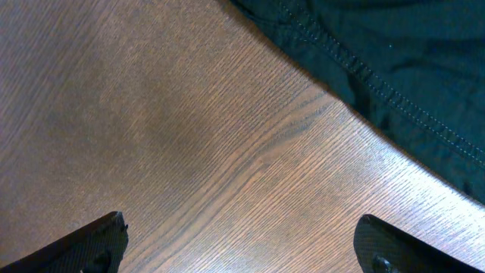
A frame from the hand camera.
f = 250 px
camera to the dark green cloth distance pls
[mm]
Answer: Maybe 172 millimeters.
